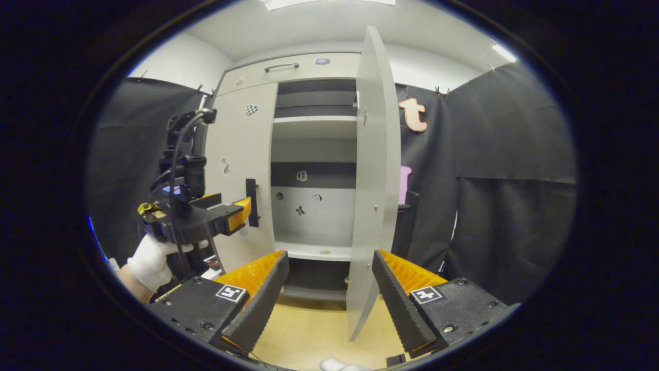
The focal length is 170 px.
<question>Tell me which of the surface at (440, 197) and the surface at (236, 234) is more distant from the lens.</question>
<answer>The surface at (440, 197).</answer>
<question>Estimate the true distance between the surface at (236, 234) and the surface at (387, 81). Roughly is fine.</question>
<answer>55 cm.</answer>
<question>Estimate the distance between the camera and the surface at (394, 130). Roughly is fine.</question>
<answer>14 cm.</answer>
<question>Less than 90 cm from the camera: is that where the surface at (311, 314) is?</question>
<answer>Yes.</answer>
